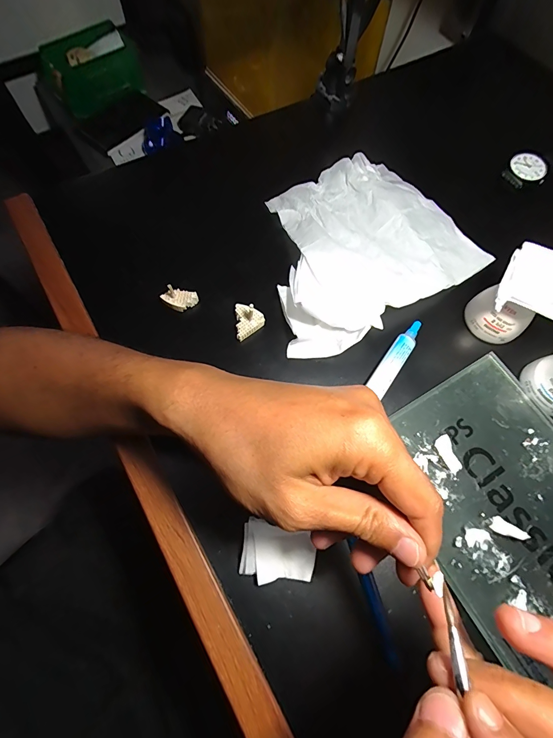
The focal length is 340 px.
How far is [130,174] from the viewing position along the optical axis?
386 millimetres

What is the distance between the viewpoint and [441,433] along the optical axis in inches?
10.65

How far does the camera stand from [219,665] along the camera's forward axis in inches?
8.50

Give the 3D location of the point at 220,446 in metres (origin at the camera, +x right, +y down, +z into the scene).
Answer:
(-0.026, 0.036, 0.159)

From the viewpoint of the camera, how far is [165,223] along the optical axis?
1.573 ft

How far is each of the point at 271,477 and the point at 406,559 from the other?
7.1 centimetres

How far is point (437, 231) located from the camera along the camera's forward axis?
1.128ft

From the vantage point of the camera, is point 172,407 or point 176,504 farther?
point 176,504

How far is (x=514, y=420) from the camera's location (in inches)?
11.13

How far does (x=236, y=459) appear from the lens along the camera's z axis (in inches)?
6.15

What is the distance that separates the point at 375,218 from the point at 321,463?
29.0 cm

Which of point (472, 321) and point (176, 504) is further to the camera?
point (472, 321)

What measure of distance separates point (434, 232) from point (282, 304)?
17.5 cm

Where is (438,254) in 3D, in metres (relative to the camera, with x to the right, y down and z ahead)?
(0.160, -0.112, 0.338)

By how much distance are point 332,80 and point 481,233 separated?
0.26 metres

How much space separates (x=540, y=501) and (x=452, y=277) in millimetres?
200

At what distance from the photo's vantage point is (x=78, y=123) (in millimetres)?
686

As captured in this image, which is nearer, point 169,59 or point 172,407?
point 172,407

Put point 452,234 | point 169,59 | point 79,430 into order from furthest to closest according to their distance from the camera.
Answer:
point 169,59, point 452,234, point 79,430

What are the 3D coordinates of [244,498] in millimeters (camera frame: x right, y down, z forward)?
(-15, 60, 161)

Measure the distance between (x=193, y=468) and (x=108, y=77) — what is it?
29.86 inches

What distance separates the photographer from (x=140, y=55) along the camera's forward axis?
0.66m

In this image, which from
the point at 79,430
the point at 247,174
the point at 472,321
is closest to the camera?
the point at 79,430
